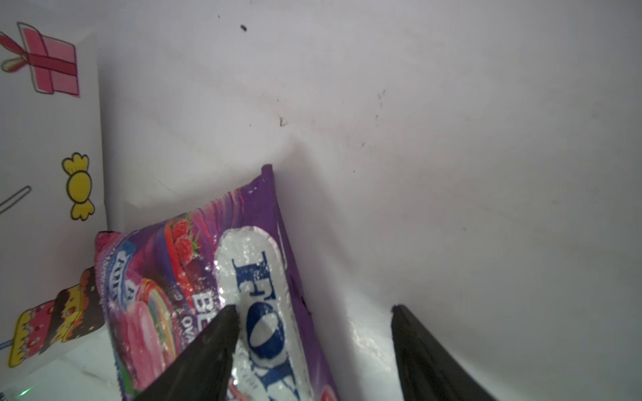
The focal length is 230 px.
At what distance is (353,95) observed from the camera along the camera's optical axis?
0.331ft

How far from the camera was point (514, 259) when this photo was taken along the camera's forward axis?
8.5cm

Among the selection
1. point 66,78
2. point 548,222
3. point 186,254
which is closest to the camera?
point 548,222

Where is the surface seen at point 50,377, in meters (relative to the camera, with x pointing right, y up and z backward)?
(-0.258, -0.175, -0.221)

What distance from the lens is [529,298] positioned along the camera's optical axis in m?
0.084

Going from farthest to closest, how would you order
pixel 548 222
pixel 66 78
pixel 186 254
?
1. pixel 66 78
2. pixel 186 254
3. pixel 548 222

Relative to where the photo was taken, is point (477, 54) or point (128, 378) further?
point (128, 378)

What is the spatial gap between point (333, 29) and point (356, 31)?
1.1 cm

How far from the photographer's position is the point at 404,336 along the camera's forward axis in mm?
82

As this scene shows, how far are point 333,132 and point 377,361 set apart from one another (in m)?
0.103

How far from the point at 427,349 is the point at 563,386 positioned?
0.064 meters

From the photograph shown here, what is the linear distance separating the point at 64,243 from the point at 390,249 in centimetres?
18.7

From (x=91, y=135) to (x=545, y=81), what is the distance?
9.07 inches

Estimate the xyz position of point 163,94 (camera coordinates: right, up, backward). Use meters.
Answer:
(-0.093, 0.056, -0.139)

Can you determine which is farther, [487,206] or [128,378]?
[128,378]

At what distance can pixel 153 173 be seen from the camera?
5.73 inches

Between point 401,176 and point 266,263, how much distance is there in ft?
0.216

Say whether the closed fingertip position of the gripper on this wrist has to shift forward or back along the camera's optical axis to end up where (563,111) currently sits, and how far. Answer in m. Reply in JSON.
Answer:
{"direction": "back", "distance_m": 0.017}

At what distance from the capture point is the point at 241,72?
12.0cm

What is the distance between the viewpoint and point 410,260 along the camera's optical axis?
9.8 centimetres

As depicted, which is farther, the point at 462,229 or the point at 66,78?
the point at 66,78

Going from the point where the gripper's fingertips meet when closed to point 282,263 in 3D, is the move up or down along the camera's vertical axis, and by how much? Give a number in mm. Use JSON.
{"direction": "up", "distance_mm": 23}

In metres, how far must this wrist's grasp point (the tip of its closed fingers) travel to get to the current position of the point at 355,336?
0.030

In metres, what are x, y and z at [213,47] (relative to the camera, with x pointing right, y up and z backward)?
(-0.055, 0.074, -0.125)

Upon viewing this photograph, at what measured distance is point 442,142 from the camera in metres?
0.090

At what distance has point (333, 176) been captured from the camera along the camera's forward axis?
4.18 inches

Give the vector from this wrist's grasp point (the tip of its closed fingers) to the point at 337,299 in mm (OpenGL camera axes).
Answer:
(13, 0, -16)
